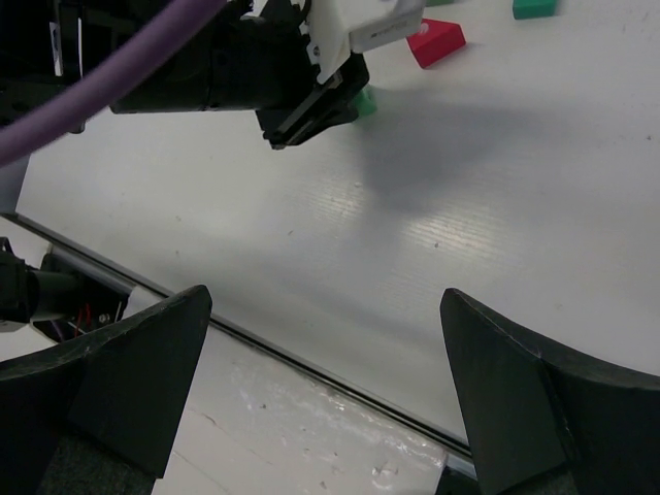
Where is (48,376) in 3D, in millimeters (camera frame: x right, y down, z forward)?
(-51, 23, 70)

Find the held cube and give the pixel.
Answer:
(363,101)

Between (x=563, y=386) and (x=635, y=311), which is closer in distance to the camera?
(x=563, y=386)

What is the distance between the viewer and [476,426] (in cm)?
10.9

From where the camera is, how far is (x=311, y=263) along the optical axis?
38.7cm

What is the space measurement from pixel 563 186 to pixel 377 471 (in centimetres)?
26.7

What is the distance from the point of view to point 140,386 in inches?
3.95

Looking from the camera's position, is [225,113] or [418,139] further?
[225,113]

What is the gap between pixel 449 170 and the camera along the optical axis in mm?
335

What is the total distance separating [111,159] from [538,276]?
551 mm

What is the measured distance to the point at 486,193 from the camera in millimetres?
318

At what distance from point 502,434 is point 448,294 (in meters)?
0.057

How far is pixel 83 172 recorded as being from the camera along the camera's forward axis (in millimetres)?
589

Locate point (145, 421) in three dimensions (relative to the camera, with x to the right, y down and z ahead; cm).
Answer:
(-5.0, 4.5, 10.3)

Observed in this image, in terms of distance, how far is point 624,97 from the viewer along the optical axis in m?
0.281

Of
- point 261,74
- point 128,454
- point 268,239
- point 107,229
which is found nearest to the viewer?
point 128,454

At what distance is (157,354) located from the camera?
0.109 m

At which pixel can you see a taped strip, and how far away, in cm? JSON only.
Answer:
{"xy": [310, 414], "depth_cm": 36.5}

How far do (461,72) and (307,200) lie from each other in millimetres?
178
